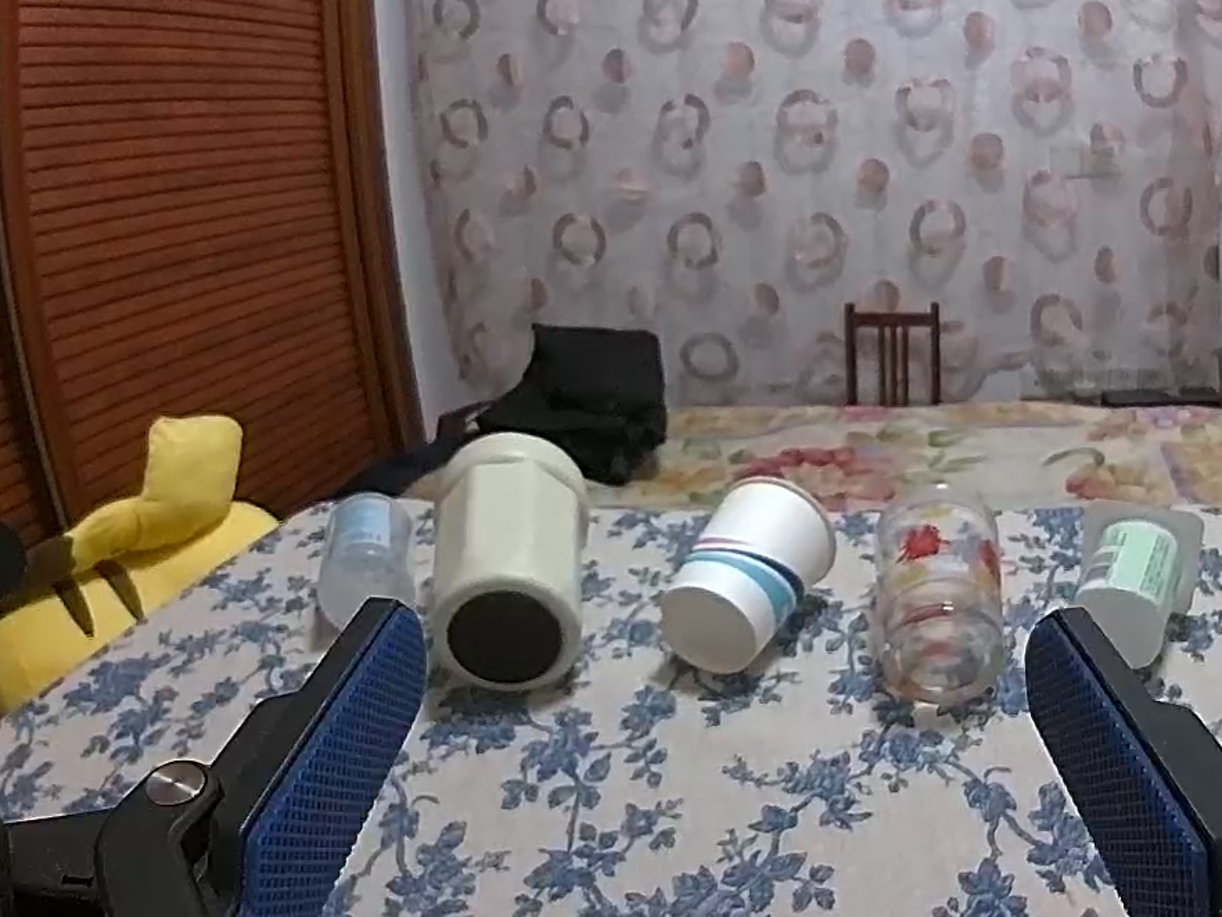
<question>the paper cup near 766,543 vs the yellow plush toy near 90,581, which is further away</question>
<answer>The yellow plush toy is deeper.</answer>
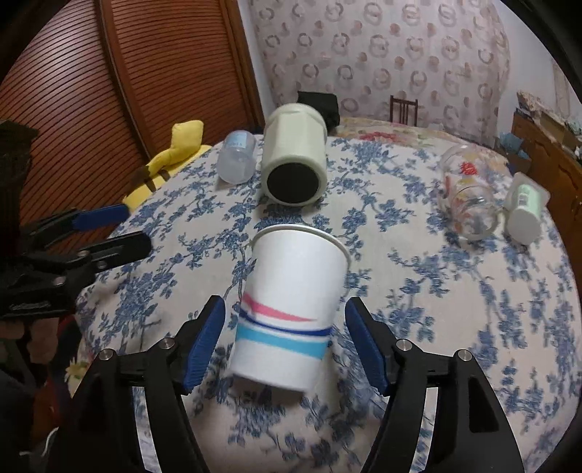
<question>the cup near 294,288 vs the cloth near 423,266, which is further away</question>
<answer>The cloth is deeper.</answer>
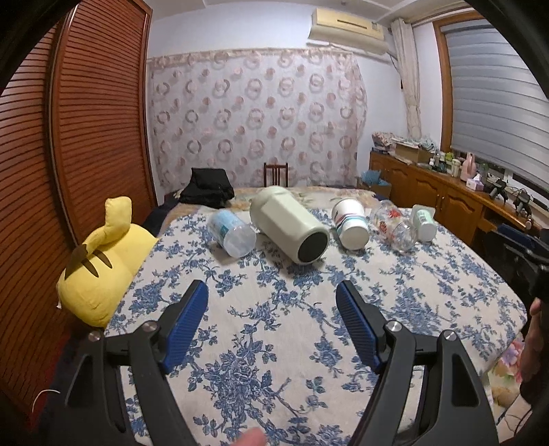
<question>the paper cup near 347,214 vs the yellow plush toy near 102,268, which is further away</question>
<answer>The yellow plush toy is deeper.</answer>
